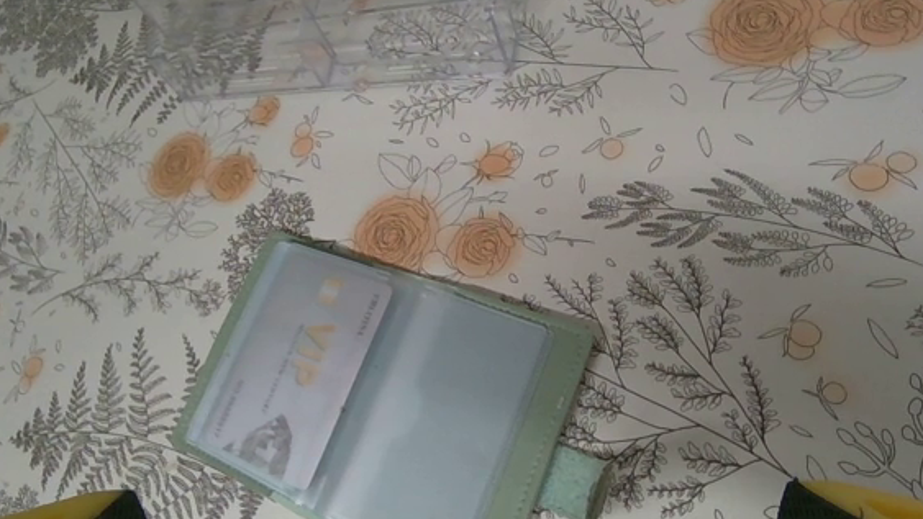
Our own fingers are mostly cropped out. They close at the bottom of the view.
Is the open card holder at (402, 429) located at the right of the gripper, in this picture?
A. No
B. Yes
A. No
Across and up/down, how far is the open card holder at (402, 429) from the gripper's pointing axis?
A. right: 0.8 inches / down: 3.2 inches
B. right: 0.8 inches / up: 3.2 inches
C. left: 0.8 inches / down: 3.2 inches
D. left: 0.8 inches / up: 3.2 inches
C. left: 0.8 inches / down: 3.2 inches
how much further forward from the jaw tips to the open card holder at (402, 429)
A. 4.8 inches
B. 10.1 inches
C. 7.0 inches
A. 4.8 inches
